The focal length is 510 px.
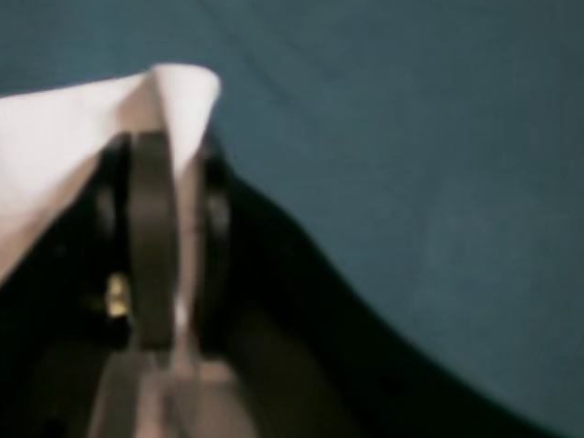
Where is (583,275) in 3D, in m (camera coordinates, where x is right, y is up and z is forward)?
(0.049, -0.010, 0.102)

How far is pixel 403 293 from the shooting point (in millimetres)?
106

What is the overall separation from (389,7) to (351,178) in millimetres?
32

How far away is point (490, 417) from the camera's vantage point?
58mm

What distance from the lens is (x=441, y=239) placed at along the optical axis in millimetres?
104

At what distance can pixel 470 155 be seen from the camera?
0.100 m

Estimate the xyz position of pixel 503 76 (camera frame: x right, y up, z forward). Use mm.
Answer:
(36, 25, 97)

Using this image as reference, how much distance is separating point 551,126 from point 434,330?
0.138 feet

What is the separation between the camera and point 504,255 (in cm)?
10.3

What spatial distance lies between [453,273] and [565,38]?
44 mm

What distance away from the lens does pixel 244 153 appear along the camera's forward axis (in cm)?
10.2

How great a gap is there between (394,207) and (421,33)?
3.2 cm

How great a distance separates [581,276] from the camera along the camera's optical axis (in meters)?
0.102

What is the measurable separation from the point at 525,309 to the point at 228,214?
5.7 centimetres

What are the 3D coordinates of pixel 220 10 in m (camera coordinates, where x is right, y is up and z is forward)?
(-0.014, 0.042, 0.100)

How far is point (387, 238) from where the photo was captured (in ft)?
0.343

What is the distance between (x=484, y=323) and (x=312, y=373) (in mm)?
52

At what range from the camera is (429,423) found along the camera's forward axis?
56 millimetres
